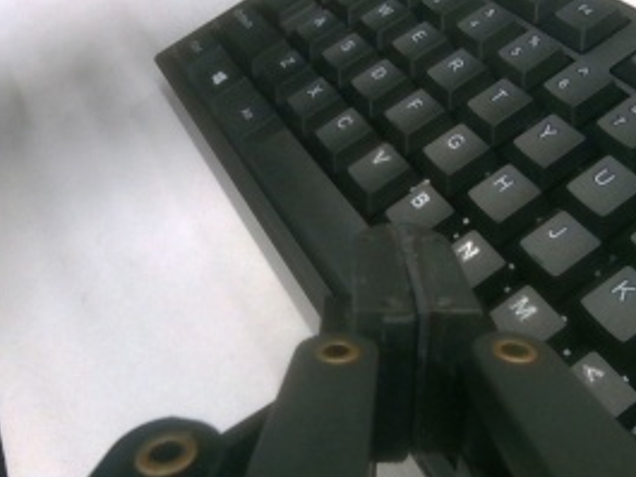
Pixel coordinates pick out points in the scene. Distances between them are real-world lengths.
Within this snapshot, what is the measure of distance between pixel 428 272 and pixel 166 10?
219 millimetres

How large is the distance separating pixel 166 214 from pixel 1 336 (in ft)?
0.213

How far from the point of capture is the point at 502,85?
0.143 meters

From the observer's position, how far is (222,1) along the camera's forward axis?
9.47 inches

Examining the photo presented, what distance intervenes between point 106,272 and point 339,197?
0.280 ft

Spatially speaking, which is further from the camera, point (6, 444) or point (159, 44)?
point (159, 44)

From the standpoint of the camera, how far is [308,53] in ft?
0.590

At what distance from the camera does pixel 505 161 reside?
0.137 meters

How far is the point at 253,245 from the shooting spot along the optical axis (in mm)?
166

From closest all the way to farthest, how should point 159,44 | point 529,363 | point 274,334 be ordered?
point 529,363 < point 274,334 < point 159,44

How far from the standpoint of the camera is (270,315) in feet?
0.498

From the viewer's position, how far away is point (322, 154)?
0.155 metres

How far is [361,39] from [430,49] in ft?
0.081

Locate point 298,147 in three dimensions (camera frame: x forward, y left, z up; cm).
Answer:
(15.7, 0.6, 2.7)

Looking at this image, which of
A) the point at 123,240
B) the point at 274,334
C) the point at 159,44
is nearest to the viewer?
the point at 274,334

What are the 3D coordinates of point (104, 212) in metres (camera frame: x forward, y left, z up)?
(0.191, 0.076, 0.010)

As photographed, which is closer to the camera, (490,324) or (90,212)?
(490,324)

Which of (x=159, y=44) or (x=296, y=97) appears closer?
(x=296, y=97)

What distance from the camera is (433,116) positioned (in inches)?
5.74

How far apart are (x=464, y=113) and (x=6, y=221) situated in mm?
171

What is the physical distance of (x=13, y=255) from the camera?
0.630 feet

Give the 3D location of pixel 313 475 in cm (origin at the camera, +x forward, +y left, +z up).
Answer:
(4.9, 0.0, -2.2)

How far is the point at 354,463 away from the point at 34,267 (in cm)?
17.0
